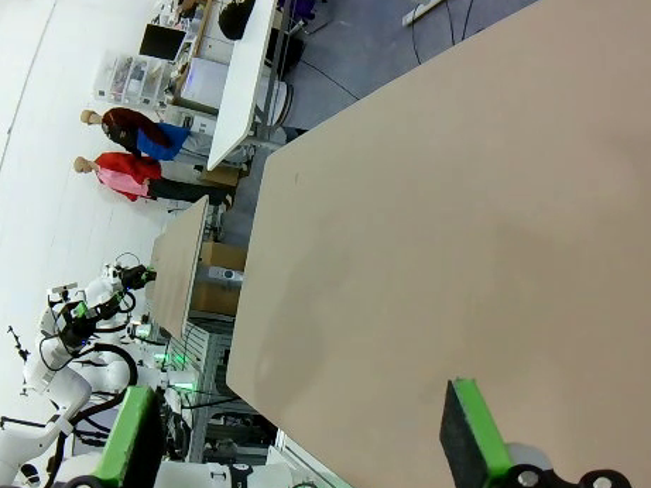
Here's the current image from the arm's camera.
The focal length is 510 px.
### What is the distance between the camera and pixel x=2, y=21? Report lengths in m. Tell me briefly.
The depth of pixel x=2, y=21 is 4.09m.

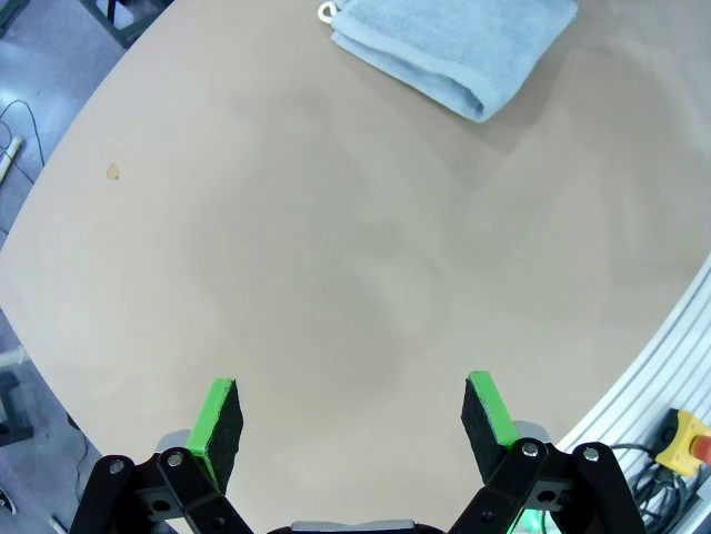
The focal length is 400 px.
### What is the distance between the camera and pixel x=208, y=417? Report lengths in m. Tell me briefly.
The depth of pixel x=208, y=417 is 0.11m.

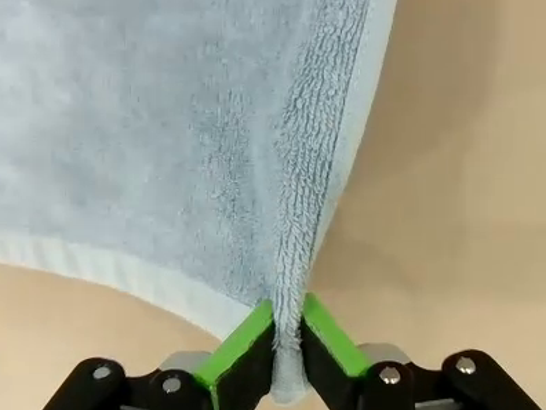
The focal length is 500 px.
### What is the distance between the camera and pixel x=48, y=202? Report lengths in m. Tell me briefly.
The depth of pixel x=48, y=202 is 0.21m.

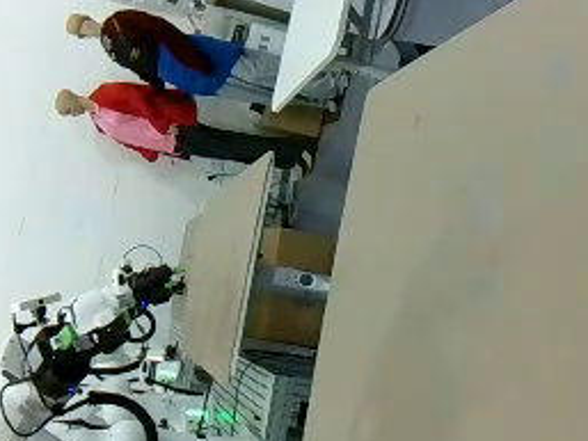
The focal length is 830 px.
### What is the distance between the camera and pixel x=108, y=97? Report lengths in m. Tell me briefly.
The depth of pixel x=108, y=97 is 4.94m.

